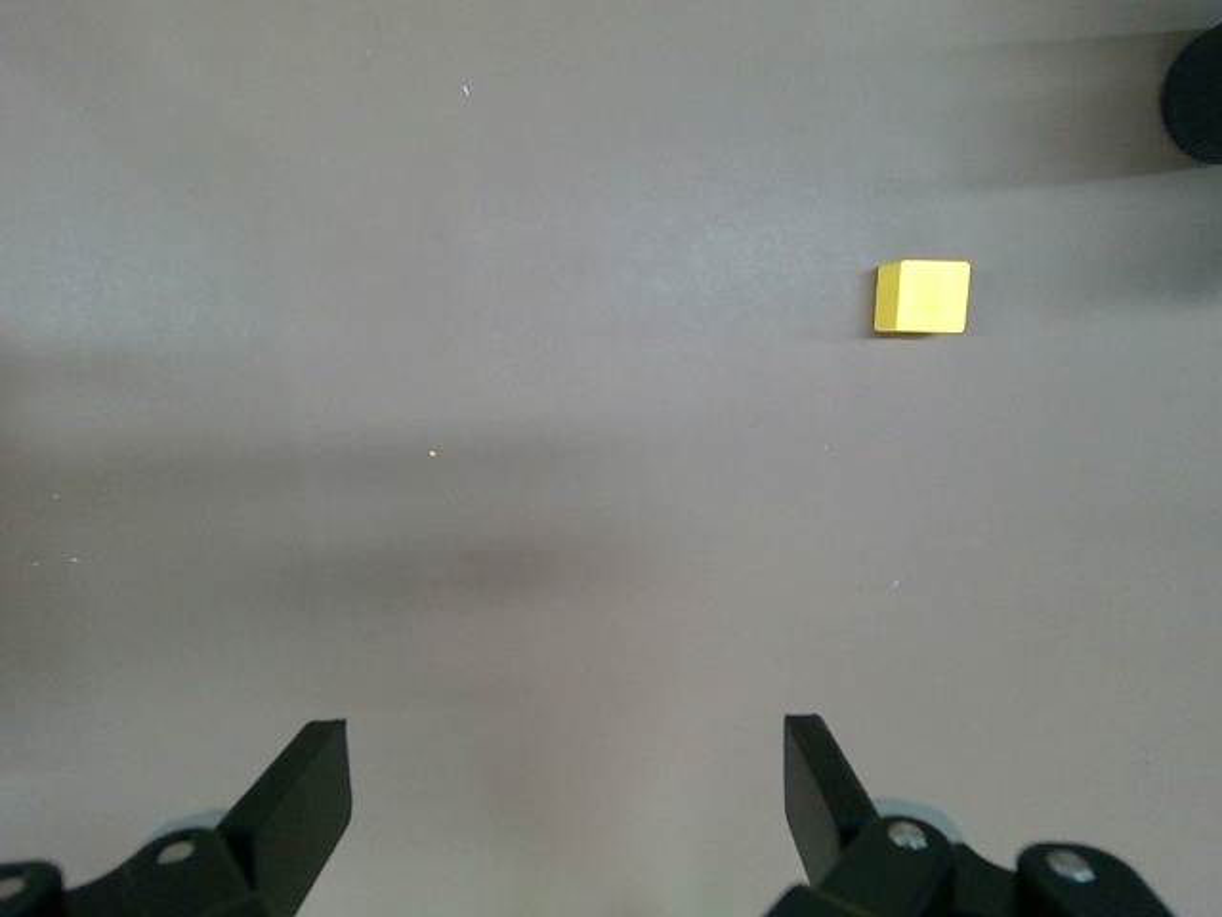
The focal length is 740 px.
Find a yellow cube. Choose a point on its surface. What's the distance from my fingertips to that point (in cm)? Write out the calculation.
Where the fingertips would meet: at (567, 730), depth: about 16.4 cm
Yellow cube: at (923, 295), depth: about 52.2 cm
Ahead = object depth - fingertip depth = 52.2 - 16.4 = 35.8 cm
Right of the fingertips: about 22.9 cm
Down from the fingertips: about -17.8 cm
Straight-line distance = sqrt(ahead^2 + right^2 + down^2) = sqrt(35.8^2 + 22.9^2 + (-17.8)^2) = 46.1 cm
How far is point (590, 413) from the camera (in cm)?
58.4
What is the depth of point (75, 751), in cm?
63.8
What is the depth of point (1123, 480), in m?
0.59
